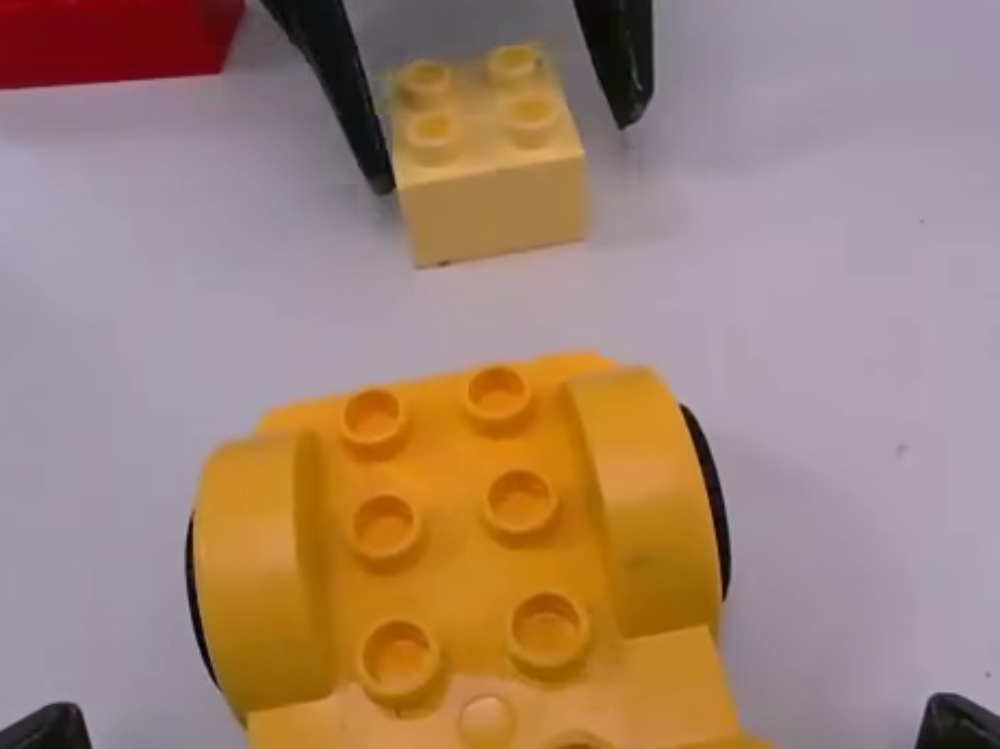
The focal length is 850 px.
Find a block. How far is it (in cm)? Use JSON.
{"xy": [484, 135], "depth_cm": 14.4}
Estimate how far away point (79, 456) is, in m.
0.139
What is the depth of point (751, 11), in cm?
19.4
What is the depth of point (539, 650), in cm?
9.1
